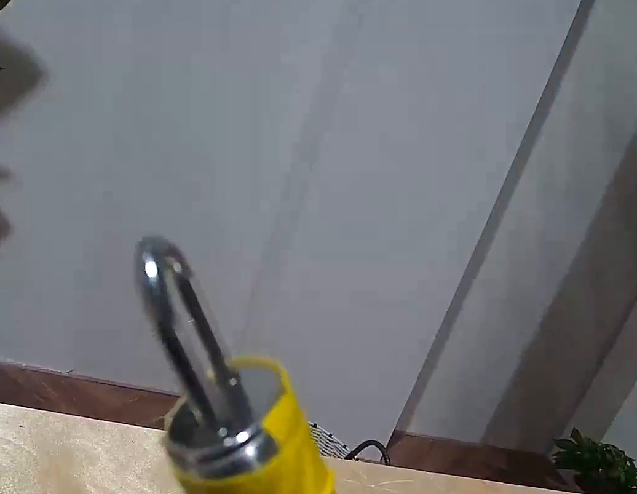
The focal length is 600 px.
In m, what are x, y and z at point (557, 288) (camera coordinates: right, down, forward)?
(0.797, 0.120, 1.959)

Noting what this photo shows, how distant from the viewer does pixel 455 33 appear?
145.1 centimetres

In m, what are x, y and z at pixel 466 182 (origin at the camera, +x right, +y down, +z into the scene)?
(0.380, -0.175, 1.572)

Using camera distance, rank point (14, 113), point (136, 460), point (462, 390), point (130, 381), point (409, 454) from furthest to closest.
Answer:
point (462, 390)
point (409, 454)
point (130, 381)
point (14, 113)
point (136, 460)

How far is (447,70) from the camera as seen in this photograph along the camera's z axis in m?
1.47

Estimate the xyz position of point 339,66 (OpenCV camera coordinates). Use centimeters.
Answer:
(5.0, -44.5, 153.7)

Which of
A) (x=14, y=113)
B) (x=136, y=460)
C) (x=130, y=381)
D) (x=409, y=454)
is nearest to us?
(x=136, y=460)

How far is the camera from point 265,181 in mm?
1662

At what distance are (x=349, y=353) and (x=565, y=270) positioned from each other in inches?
31.85

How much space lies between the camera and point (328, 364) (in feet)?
5.51

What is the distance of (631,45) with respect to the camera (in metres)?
1.75

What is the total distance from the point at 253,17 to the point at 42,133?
0.59 meters

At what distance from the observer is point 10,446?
1.038 ft

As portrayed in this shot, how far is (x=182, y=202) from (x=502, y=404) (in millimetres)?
1303

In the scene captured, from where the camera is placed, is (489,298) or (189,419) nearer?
(189,419)

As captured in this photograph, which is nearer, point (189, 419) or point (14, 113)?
point (189, 419)

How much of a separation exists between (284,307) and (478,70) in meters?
0.76

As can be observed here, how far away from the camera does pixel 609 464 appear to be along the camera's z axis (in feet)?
5.71

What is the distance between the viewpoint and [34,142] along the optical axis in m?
1.53

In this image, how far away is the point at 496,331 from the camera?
1.97 meters

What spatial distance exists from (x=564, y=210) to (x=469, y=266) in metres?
0.35

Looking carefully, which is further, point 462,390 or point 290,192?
point 462,390

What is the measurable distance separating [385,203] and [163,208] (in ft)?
1.93
